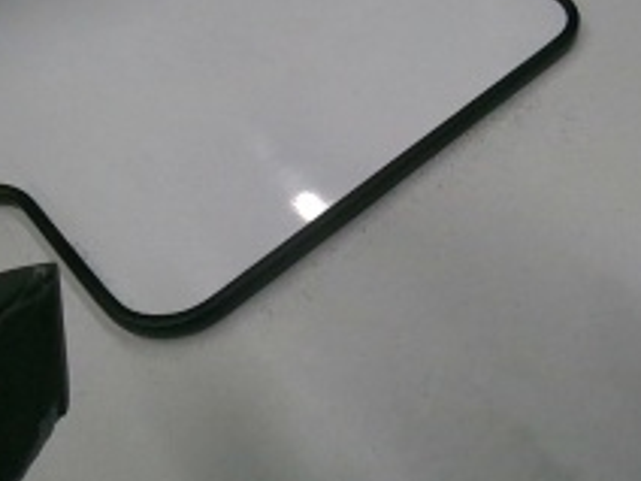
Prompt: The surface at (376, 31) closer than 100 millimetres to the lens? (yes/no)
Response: no

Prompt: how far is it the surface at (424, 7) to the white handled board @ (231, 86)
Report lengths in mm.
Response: 67 millimetres

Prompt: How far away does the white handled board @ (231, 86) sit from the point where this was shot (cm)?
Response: 19 centimetres

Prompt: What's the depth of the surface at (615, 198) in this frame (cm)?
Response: 16 centimetres

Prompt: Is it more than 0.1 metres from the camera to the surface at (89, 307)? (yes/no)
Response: yes

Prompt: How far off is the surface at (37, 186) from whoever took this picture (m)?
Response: 0.18 metres

